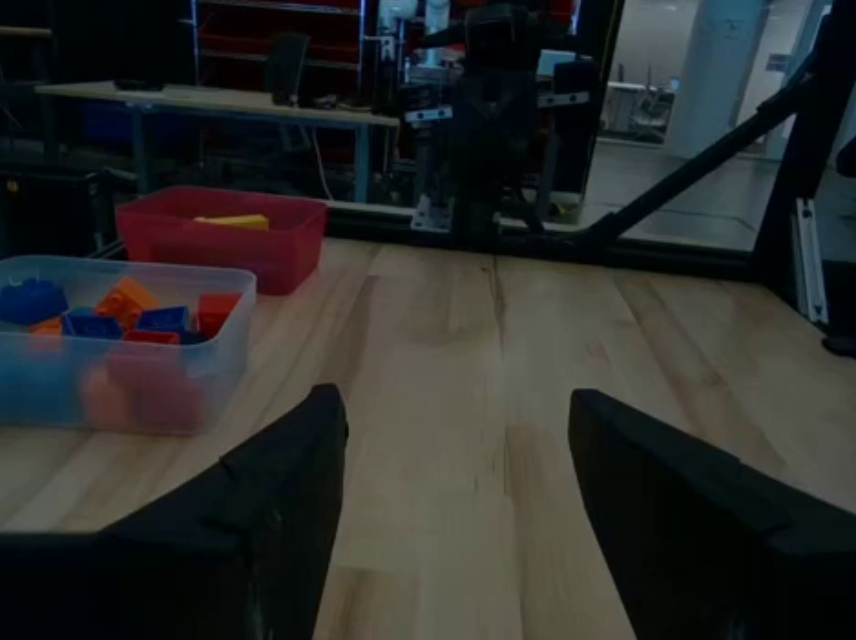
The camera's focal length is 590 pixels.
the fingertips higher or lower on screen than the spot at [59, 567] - Higher.
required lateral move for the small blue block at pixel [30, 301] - Left.
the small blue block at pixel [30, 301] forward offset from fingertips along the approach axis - 294 millimeters.
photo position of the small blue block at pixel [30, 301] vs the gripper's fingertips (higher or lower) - Higher.
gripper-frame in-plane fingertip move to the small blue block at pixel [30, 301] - Left: 281 millimeters, down: 75 millimeters.
